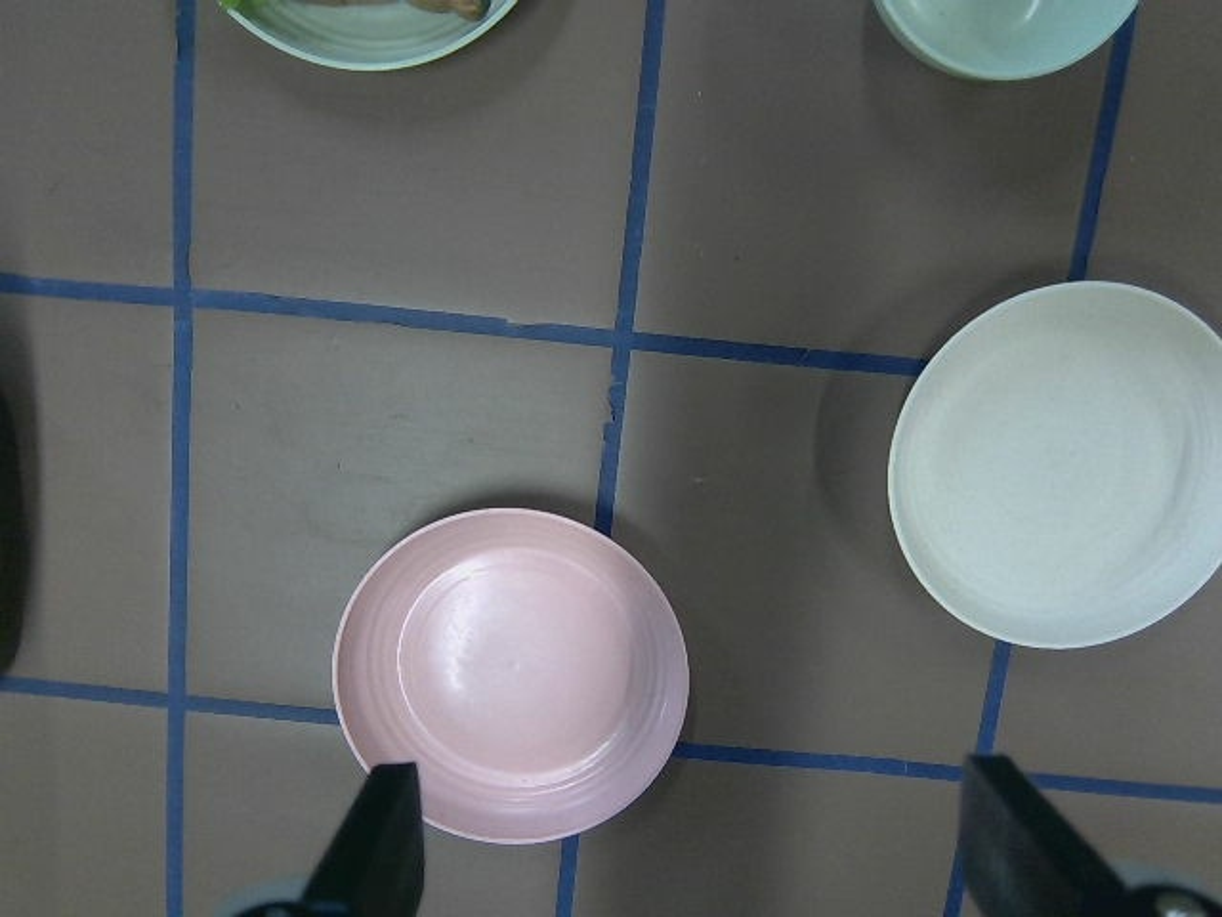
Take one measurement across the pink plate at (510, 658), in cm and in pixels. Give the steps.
Actual span ≈ 20.1 cm
Edge pixels: (389, 552), (634, 798)
Apparent span = √((634 − 389)² + (798 − 552)²) = 347 px
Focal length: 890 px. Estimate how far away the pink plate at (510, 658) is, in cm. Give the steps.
Distance = focal length × actual span / apparent span = 890 × 20.1 / 347 = 51.6 cm
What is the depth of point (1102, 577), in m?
0.505
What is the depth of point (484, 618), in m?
0.516
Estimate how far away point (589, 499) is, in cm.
50.6
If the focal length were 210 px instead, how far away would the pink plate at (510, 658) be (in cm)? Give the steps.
Distance = focal length × actual span / apparent span = 210 × 20.1 / 347 = 12.2 cm
